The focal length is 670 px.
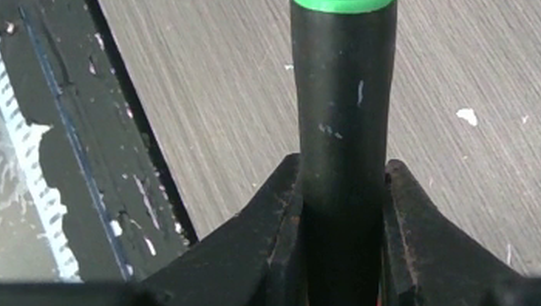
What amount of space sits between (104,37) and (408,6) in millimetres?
232

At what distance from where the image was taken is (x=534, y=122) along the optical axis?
0.939 feet

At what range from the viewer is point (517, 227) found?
297 mm

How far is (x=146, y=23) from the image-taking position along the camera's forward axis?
438 mm

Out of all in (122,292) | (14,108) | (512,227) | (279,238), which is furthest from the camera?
(14,108)

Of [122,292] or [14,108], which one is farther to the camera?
[14,108]

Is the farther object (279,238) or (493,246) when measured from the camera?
(493,246)

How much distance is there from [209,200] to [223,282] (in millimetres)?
334

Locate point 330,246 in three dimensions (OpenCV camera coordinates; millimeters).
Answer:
(11, 16, 116)

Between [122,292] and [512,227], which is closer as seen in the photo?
[122,292]

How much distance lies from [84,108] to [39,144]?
0.056 metres

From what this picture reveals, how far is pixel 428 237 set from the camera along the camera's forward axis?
0.316 feet

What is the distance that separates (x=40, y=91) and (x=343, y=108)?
443 mm

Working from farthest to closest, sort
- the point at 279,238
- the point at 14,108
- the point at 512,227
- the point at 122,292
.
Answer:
the point at 14,108
the point at 512,227
the point at 279,238
the point at 122,292

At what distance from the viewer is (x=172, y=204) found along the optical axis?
43.7 cm

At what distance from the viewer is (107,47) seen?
0.465 metres

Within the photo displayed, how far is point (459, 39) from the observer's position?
30.4cm

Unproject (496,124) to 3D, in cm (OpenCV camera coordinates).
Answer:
(10.4, -1.3, 29.7)

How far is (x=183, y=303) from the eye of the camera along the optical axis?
0.076 m

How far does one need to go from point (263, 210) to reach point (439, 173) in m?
0.222

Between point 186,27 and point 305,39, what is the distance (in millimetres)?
328

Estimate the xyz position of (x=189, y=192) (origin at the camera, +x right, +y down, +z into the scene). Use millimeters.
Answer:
(-48, 23, 427)

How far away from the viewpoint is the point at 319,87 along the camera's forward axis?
0.331ft
